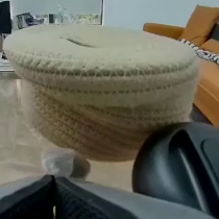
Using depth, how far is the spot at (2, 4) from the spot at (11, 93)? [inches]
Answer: 69.3in
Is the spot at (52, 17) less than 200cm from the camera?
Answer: no
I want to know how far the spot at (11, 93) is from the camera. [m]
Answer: 0.326m
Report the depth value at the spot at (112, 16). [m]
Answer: 2.441m
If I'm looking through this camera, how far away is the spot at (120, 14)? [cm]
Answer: 243.6cm
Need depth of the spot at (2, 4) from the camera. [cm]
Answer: 128.9cm
